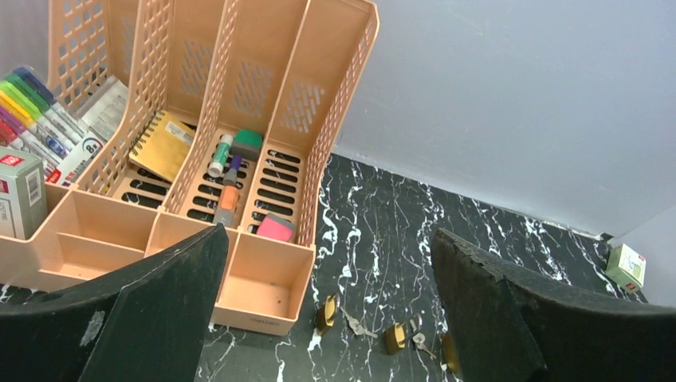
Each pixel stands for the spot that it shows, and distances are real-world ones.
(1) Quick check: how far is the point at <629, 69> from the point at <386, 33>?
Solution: Just about 0.406 metres.
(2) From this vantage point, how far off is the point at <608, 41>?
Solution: The point at <608, 41> sits about 0.526 metres away.
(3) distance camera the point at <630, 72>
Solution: Roughly 0.559 metres.
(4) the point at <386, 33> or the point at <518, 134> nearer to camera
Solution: It looks like the point at <386, 33> is nearer.
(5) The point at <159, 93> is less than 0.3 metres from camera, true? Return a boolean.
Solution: False
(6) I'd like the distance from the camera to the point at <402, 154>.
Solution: Close to 0.680 metres.
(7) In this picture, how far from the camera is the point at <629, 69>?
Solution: It's about 0.556 metres away.
